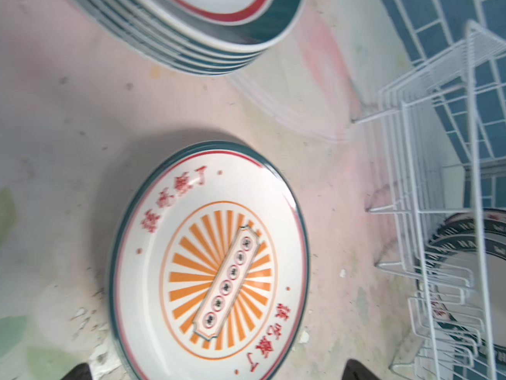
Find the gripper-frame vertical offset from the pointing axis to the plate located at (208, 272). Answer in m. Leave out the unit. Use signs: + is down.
0.031
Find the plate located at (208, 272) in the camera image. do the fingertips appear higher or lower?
lower
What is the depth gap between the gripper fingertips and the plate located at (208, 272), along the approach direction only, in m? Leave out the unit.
0.097
